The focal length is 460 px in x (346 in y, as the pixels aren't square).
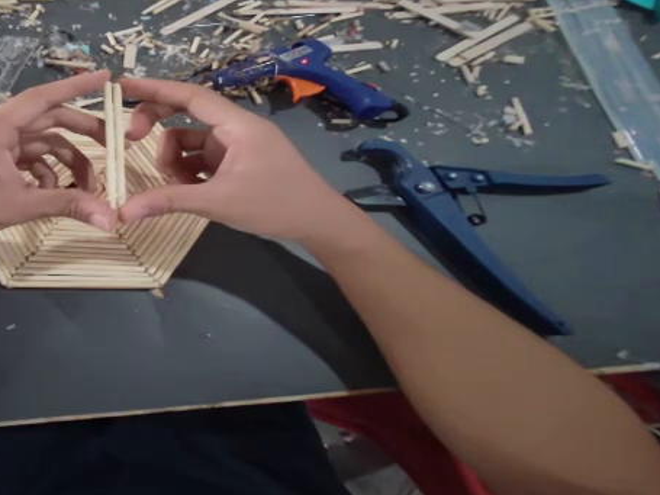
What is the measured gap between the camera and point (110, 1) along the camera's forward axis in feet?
1.171

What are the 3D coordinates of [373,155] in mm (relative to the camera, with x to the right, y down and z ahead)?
(31, -91, 400)

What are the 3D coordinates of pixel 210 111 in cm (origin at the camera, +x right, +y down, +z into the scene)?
(-5.1, -9.1, 23.5)

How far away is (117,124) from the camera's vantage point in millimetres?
222

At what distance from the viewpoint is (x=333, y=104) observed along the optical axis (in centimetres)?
41.5

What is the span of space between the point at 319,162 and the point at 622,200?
0.222 meters

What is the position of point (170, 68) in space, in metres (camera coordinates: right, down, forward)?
(-0.112, -0.194, 0.359)

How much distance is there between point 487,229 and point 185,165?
0.230 meters

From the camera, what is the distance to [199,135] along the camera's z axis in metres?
0.270

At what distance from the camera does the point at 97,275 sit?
0.904 ft

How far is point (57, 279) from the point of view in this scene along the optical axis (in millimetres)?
264

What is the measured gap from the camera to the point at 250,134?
24.0cm

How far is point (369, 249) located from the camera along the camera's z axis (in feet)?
0.933

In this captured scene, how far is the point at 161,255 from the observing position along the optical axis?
299mm
